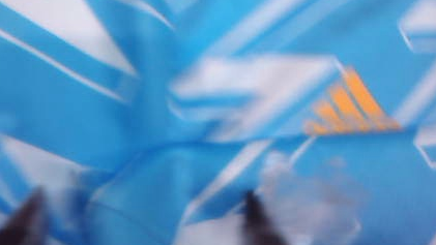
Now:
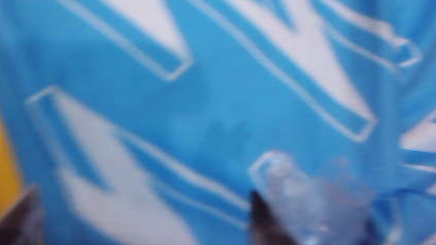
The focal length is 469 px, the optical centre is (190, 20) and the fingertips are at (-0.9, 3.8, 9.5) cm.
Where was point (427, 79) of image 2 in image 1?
[205, 14]
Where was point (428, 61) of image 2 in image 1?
out of view
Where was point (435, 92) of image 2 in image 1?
[216, 27]
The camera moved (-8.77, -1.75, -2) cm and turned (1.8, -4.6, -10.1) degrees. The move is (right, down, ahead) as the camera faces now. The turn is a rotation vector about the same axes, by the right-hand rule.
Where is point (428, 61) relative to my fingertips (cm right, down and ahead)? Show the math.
Same point in image 1: out of view, so can't triangulate
Depth by eye: about 23.6 cm
Right of the camera = (x - centre x) * depth / focal length = (428 - 190) * 23.6 / 469 = 12.0 cm
Down from the camera = (y - centre y) * depth / focal length = (61 - 20) * 23.6 / 469 = 2.1 cm
From the fingertips = (right, down, depth) - fingertips = (12.0, 2.1, 23.6) - (-0.9, 3.8, 9.5) = (12.9, -1.7, 14.1) cm
Would closing now pinch that exact spot? no
